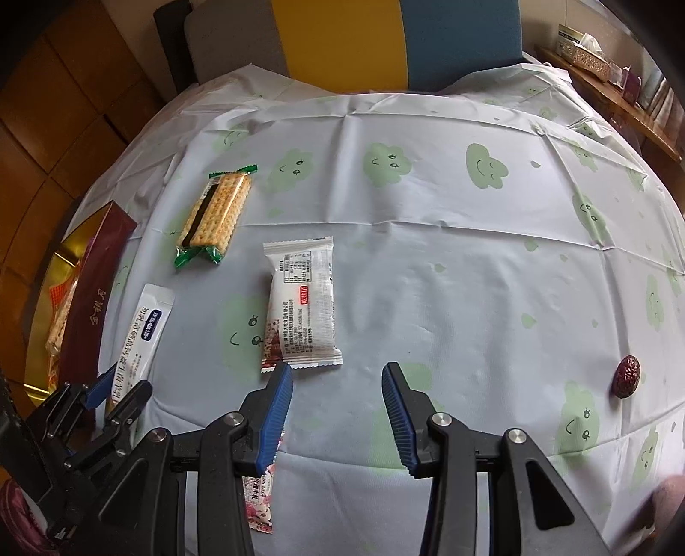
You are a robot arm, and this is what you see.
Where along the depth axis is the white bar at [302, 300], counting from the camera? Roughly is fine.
166 millimetres
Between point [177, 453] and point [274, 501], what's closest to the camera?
point [177, 453]
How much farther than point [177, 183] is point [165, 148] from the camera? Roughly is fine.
100 millimetres
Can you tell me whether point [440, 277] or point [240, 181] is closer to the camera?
point [440, 277]
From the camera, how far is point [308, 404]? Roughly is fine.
149 millimetres
